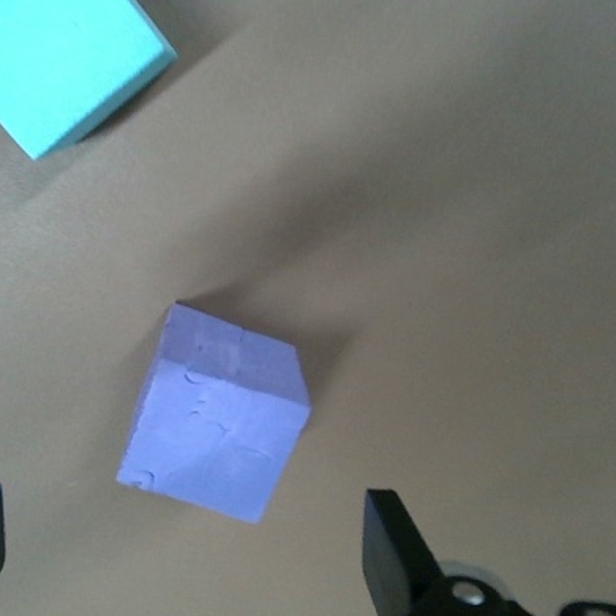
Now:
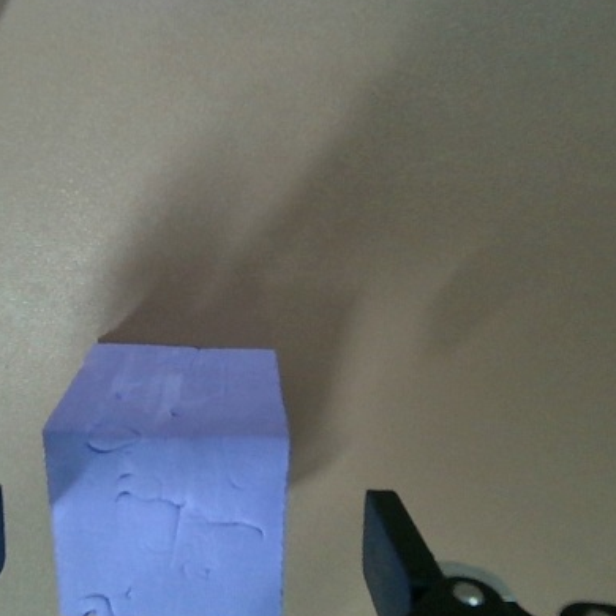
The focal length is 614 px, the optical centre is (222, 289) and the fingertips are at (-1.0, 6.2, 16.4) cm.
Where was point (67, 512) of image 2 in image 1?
[152, 413]
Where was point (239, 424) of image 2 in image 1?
[280, 390]
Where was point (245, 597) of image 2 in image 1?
[242, 498]
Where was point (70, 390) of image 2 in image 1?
[168, 334]
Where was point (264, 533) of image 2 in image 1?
[272, 462]
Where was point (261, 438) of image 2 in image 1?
[294, 403]
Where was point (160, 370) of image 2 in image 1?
[223, 337]
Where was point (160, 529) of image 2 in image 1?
[207, 441]
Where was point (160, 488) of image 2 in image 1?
[219, 416]
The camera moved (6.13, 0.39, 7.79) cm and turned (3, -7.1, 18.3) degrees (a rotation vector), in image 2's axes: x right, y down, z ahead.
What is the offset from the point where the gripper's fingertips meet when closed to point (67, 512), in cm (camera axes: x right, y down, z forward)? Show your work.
Same point in image 1: (152, 413)
Lens distortion: small
With the camera's turn undone = (152, 413) rotated by (-3, 7.1, -18.3) degrees = (275, 450)
Disparity in x = 275 - 67 = 208 px
Pixels from centre = 275 - 222 = 53 px
Depth = (focal length · move right - pixels from centre · move ahead) / disparity = (614 · 6.13 - 53 · 7.79) / 208 = (3763.82 - 412.87) / 208 = 3350.95 / 208 = 16.1 cm
Right of the camera = (x - centre x) · depth / focal length = (67 - 222) · 16.1 / 614 = -4.1 cm
Down from the camera = (y - centre y) · depth / focal length = (512 - 289) · 16.1 / 614 = 5.8 cm
From the fingertips = (right, down, depth) - fingertips = (-4.1, 5.8, 16.1) - (-1.0, 6.2, 16.4) = (-3.1, -0.4, -0.3) cm
If I closed now, would that point be between the fingertips? maybe
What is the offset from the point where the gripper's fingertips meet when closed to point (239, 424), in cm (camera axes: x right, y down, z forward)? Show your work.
Same point in image 1: (280, 390)
Lens distortion: small
With the camera's turn undone = (280, 390) rotated by (-3, 7.1, -18.3) degrees = (393, 389)
Disparity in x = 393 - 239 = 154 px
Pixels from centre = 393 - 222 = 171 px
Depth = (focal length · move right - pixels from centre · move ahead) / disparity = (614 · 6.13 - 171 · 7.79) / 154 = (3763.82 - 1332.09) / 154 = 2431.73 / 154 = 15.8 cm
Right of the camera = (x - centre x) · depth / focal length = (239 - 222) · 15.8 / 614 = 0.4 cm
Down from the camera = (y - centre y) · depth / focal length = (424 - 289) · 15.8 / 614 = 3.5 cm
From the fingertips = (right, down, depth) - fingertips = (0.4, 3.5, 15.8) - (-1.0, 6.2, 16.4) = (1.4, -2.7, -0.6) cm
If I closed now, would that point be between the fingertips? no
